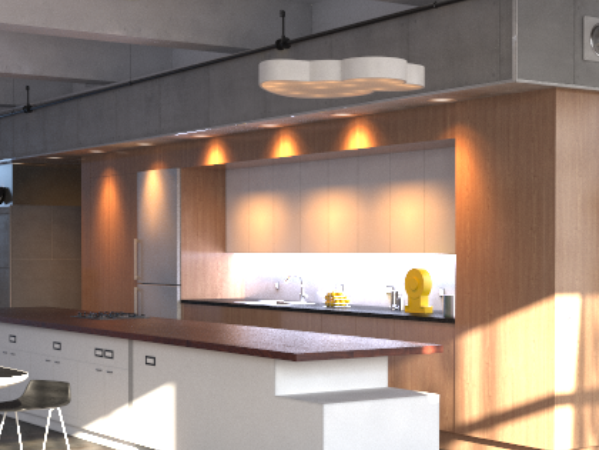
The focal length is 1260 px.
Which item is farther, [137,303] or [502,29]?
[137,303]

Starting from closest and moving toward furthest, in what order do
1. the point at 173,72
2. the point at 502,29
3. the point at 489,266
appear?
the point at 502,29 < the point at 489,266 < the point at 173,72

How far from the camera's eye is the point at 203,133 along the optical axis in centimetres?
1249

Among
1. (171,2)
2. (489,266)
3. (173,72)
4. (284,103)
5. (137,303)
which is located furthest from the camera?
(137,303)

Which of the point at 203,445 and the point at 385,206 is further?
the point at 385,206

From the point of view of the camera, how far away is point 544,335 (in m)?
8.90

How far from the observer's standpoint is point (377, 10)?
1153 cm

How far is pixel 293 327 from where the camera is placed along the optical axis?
11625mm

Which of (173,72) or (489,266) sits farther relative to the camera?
(173,72)

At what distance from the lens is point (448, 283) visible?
1100cm

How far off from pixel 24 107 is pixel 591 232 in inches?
339

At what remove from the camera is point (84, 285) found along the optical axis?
15490mm

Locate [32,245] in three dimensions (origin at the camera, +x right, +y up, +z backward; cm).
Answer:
(-344, -26, -1639)

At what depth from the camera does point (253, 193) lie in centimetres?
1328

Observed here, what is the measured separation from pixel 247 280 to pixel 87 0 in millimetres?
3921

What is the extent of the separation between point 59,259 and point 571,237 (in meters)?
9.21

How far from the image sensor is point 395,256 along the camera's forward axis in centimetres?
1163

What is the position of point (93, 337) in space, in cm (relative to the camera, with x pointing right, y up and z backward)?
(-166, -91, -1022)

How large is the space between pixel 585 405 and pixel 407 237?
2.67 meters

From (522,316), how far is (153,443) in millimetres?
2874

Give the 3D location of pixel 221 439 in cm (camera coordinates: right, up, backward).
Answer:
(-52, -145, -850)

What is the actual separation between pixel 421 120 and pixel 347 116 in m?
0.92

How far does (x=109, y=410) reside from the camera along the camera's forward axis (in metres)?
9.97
